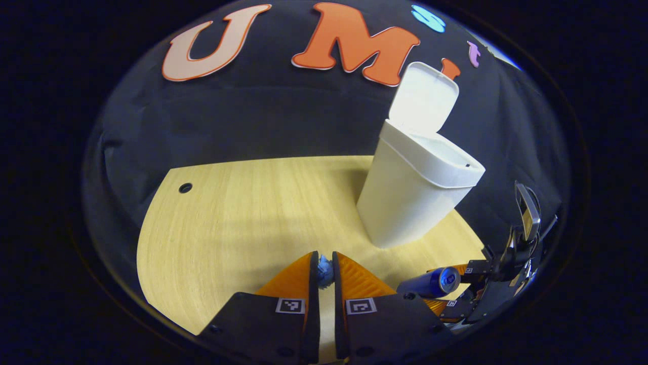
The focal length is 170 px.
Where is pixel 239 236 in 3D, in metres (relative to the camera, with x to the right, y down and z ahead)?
(-0.204, 0.141, 0.336)

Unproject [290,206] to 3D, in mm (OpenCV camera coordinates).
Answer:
(-93, 67, 439)

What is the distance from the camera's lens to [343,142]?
614mm

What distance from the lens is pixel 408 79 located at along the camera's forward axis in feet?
0.83

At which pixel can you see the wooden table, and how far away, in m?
(243, 213), 0.392 m

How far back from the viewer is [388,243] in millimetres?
342

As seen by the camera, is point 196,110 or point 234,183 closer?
point 196,110

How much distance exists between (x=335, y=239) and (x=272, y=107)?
0.44m

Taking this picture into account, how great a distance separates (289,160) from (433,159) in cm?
48.7

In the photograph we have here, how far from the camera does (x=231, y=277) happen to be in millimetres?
253

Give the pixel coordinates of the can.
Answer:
(430, 282)

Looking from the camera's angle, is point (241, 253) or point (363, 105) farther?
point (363, 105)

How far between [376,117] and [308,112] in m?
0.26

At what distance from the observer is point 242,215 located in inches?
15.15

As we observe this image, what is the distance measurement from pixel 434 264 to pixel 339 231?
1.069 ft

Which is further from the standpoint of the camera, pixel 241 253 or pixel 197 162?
pixel 197 162

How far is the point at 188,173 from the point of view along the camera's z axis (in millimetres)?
430

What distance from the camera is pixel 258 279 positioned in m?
0.27

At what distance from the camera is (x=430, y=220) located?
0.935ft
